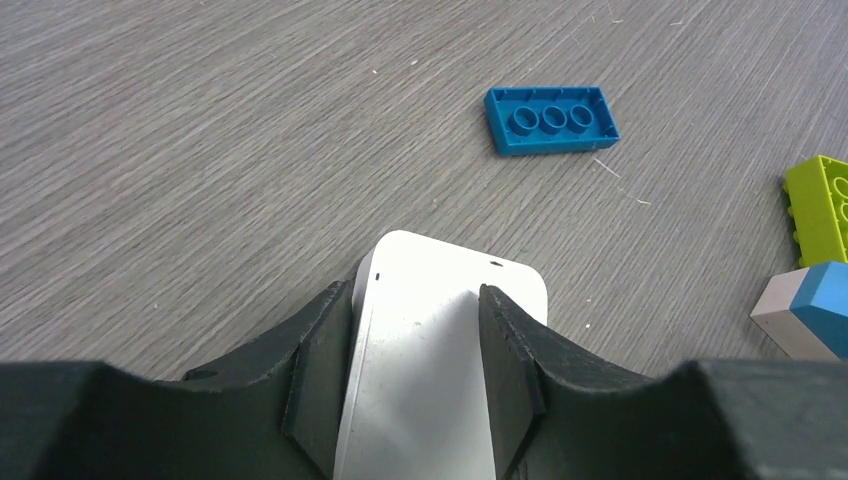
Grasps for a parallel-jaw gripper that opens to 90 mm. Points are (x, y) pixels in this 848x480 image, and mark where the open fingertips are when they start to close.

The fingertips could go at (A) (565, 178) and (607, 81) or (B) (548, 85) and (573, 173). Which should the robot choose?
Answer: B

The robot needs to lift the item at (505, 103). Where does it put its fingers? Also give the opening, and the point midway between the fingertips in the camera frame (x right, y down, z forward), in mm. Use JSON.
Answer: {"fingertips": [[531, 83], [561, 176]], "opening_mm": 53, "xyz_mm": [61, -57, 214]}

